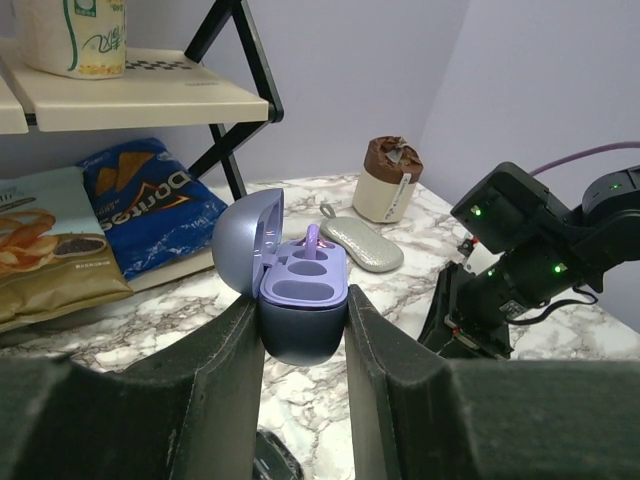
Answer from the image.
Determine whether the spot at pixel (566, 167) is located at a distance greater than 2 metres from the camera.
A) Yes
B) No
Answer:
B
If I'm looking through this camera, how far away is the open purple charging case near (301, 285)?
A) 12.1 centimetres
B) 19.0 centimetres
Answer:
A
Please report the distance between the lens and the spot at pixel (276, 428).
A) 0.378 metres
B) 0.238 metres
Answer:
A
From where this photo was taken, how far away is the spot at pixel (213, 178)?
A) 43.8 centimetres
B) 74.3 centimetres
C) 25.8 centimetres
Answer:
B
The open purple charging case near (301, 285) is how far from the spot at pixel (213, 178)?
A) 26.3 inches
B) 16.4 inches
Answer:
A
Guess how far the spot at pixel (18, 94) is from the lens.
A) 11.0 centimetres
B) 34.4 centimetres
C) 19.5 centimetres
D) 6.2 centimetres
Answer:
B
